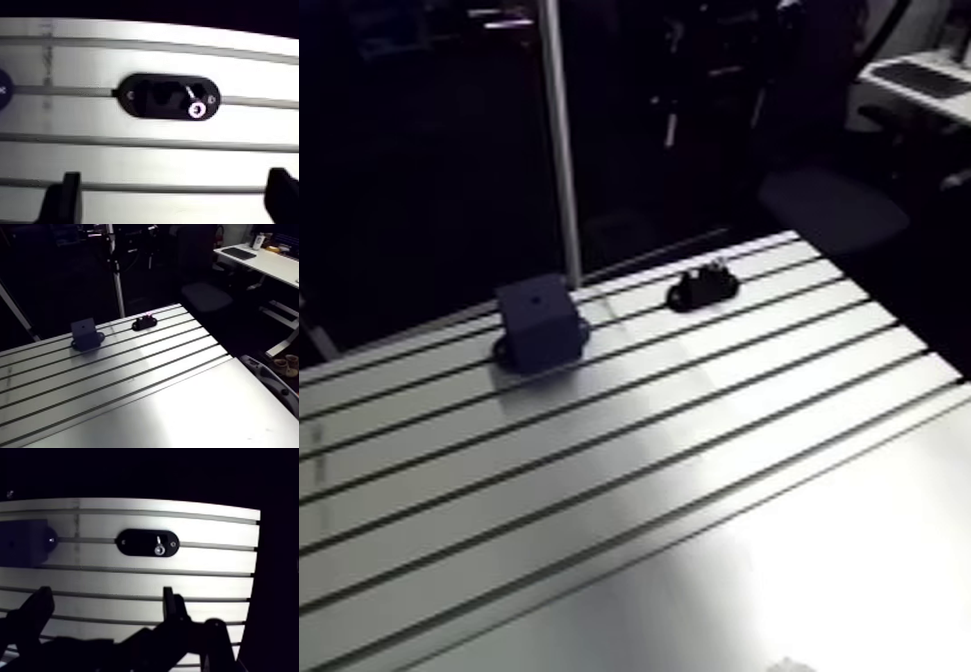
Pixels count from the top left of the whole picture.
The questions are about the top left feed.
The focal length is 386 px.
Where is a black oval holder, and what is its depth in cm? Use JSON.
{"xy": [169, 97], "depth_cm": 35.4}
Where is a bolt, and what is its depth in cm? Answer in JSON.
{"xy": [195, 105], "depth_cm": 34.3}
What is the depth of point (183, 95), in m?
0.36
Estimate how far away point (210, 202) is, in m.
0.41
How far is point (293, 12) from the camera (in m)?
1.28
